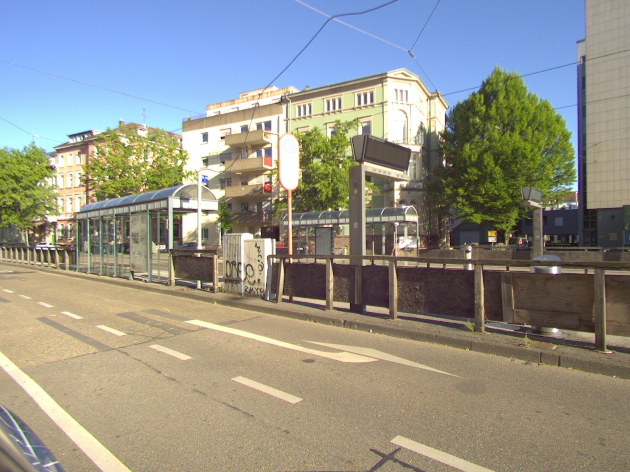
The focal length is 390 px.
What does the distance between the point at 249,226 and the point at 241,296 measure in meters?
34.3

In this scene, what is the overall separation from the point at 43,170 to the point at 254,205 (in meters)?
35.4

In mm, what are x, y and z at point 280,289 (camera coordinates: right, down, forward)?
(-712, 1090, 8316)

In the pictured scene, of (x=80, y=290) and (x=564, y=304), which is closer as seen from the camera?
(x=564, y=304)

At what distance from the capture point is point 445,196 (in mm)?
29510

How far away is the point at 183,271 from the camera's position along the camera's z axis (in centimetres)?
1111

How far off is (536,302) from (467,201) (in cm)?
3061

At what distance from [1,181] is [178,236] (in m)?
22.7

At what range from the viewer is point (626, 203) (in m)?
31.0

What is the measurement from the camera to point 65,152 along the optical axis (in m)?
61.4

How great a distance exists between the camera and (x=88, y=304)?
9.38m

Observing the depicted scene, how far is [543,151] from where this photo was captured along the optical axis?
31.7m

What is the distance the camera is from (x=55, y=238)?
6257 cm

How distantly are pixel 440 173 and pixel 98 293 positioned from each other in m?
27.5

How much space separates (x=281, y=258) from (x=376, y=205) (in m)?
28.3

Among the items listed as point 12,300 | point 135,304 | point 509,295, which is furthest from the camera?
point 12,300

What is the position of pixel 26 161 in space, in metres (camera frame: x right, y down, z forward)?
(-41.58, -10.53, 58.44)

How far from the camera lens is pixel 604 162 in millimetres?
32018

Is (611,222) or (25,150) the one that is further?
(25,150)

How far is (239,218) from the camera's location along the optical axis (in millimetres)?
41865

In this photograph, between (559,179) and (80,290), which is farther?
(559,179)

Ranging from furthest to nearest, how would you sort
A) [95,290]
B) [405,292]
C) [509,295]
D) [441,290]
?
1. [95,290]
2. [405,292]
3. [441,290]
4. [509,295]

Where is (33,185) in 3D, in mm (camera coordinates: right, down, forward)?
(-39284, -6807, 56590)
